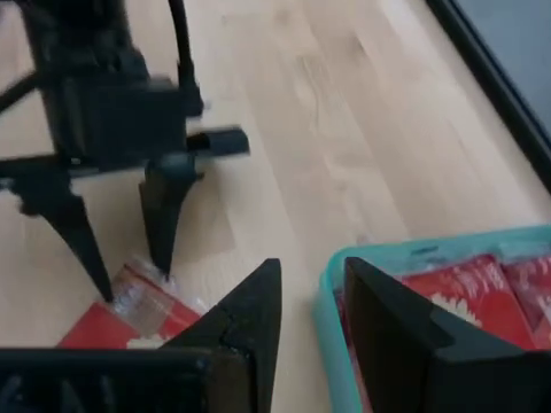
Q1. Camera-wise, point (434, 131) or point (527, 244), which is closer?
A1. point (527, 244)

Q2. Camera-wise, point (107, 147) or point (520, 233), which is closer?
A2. point (107, 147)

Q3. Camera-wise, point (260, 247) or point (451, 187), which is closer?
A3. point (260, 247)

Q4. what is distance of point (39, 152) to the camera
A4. 0.285 m

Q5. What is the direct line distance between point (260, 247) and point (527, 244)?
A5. 0.186 m

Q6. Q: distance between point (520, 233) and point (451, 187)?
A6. 0.093 m

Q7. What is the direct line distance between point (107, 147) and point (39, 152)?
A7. 0.146 m

